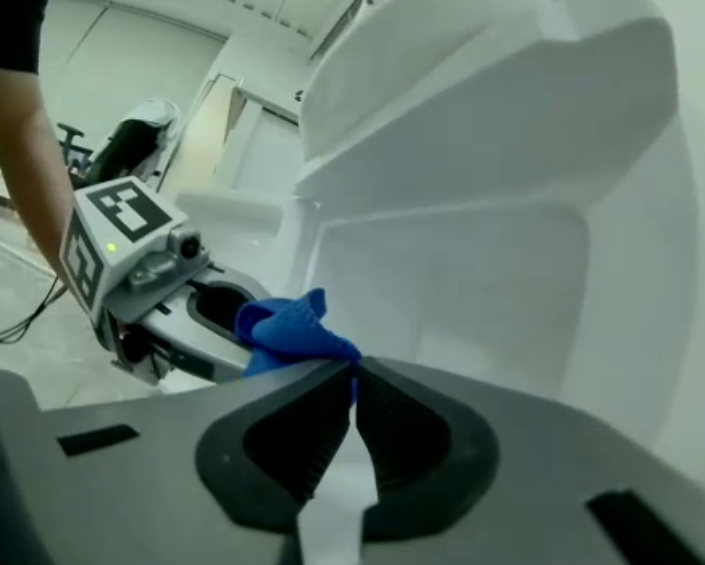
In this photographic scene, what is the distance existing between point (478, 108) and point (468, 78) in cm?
1.3

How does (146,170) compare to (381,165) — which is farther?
(146,170)

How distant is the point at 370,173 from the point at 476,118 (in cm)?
8.5

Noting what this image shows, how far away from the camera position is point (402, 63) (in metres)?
0.084

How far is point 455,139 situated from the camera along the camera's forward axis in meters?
0.092

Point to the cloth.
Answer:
(289, 326)

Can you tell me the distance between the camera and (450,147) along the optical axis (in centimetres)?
9.7

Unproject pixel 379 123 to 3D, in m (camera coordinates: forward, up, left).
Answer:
(0.109, 0.082, -0.015)

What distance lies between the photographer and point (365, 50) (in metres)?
0.092

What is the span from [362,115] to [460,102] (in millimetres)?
69

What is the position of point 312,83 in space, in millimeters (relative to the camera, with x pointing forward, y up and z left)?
(138, 142, 29)

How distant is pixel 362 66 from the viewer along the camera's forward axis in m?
0.100

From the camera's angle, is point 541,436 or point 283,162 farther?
point 283,162

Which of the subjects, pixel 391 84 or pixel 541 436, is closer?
pixel 541 436

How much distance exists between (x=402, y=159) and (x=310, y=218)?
0.152 metres

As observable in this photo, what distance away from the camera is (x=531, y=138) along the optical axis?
0.070 metres

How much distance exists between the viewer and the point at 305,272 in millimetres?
259

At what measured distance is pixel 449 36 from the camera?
0.063 metres
